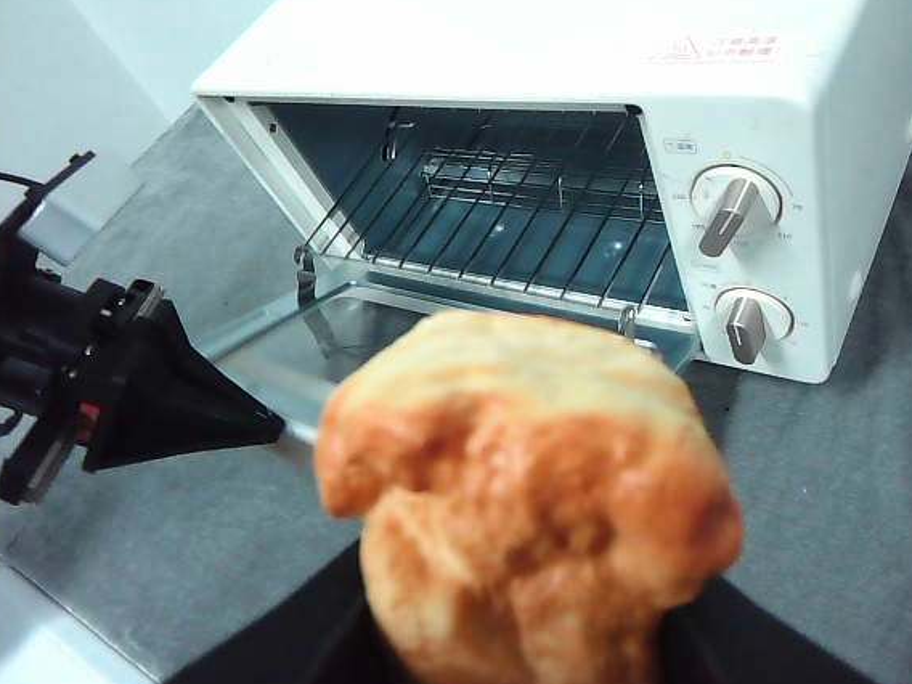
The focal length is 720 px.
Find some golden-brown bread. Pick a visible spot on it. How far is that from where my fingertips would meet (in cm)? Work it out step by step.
Where the fingertips would meet: pixel (516, 519), depth ≈ 12.3 cm
Golden-brown bread: pixel (530, 508), depth ≈ 7.5 cm
Ahead = object depth - fingertip depth = 7.5 - 12.3 = -4.8 cm
Right of the fingertips ≈ 0.1 cm
Down from the fingertips ≈ -1.3 cm
Total distance = sqrt(ahead^2 + right^2 + down^2) = sqrt((-4.8)^2 + 0.1^2 + (-1.3)^2) = 5.0 cm
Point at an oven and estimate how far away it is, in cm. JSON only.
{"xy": [785, 122], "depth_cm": 25.3}
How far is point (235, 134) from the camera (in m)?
0.45
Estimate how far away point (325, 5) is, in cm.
42.8
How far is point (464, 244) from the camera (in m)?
0.53
